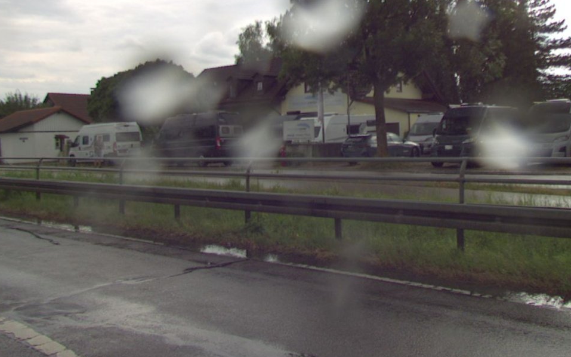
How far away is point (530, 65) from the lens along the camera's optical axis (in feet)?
192

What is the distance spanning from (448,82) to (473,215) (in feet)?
154

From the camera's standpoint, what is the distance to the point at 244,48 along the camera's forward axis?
73.6 m

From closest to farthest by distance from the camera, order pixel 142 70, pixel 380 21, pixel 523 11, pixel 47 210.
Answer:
pixel 47 210
pixel 380 21
pixel 523 11
pixel 142 70

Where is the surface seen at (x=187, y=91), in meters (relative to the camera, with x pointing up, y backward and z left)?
(5.85, -40.95, 6.73)

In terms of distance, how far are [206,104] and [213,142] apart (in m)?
15.6

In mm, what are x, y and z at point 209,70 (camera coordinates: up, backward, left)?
(10090, -56560, 7266)

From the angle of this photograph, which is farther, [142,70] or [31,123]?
[31,123]

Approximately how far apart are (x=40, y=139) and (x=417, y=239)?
48.2 metres

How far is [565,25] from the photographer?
6255 cm

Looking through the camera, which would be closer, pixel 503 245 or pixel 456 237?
pixel 503 245

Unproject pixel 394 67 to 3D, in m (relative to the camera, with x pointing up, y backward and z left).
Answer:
(4.53, -24.69, -4.57)

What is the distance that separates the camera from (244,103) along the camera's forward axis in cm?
4639

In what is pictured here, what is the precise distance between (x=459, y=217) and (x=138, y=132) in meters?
31.8

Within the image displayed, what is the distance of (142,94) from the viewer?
1571 inches

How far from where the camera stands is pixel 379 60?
2448 centimetres

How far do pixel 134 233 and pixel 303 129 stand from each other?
19.6m

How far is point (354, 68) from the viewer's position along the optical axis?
2568cm

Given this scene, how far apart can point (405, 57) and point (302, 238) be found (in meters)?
14.2

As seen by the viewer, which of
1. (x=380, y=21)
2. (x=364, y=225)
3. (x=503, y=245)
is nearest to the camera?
(x=503, y=245)

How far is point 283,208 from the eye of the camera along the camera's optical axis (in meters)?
9.17

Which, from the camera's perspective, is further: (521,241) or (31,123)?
(31,123)

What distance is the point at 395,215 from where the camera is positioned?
7812 mm
